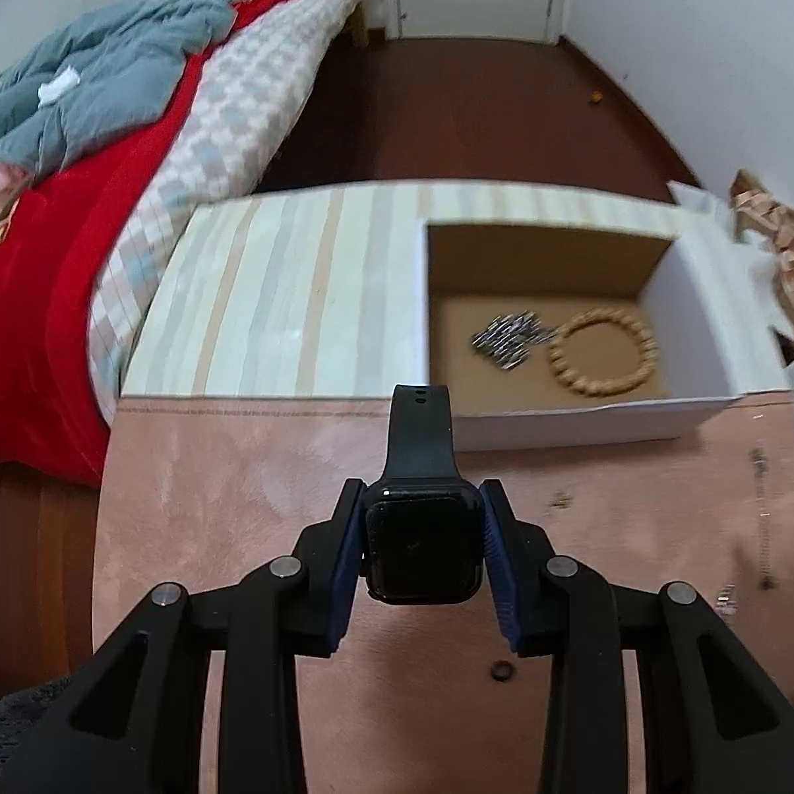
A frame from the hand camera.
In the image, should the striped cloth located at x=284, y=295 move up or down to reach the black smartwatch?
Down
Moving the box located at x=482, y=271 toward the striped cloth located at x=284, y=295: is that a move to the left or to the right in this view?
Left
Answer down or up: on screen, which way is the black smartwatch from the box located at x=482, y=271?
Down
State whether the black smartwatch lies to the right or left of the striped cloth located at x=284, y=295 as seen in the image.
Right
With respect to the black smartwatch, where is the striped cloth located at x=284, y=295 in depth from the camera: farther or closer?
Farther
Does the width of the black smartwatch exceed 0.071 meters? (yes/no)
No
